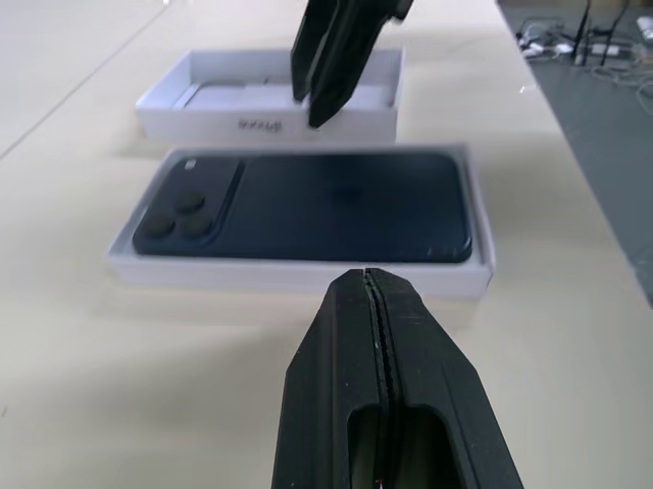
Ranking the spot at 334,31 and the spot at 570,181 by depth, the farther comes out as the spot at 570,181.
Along the optical axis, the spot at 181,102 is offset behind the spot at 299,382 by 25.7 cm.
Seen from the camera, the spot at 443,205 lies at a depth of 18.5 cm.
The range from the camera to the spot at 140,31 is 46.3 cm.
The camera is separated from the spot at 366,387 by 5.9 cm.
The straight-line distance between the spot at 443,205 and the spot at 334,31 is 9.9 cm.
